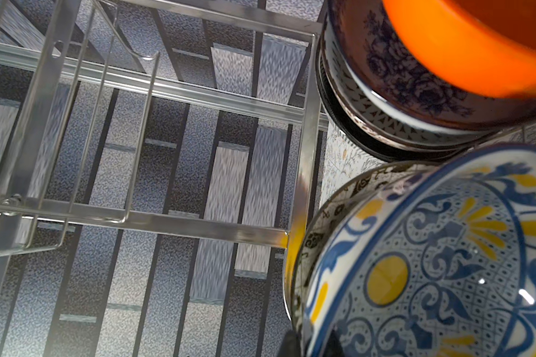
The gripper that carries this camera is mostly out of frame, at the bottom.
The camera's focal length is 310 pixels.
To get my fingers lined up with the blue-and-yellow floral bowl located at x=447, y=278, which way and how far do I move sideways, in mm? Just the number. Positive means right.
65

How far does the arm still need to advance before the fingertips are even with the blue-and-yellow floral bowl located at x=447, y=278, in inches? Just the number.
1.8

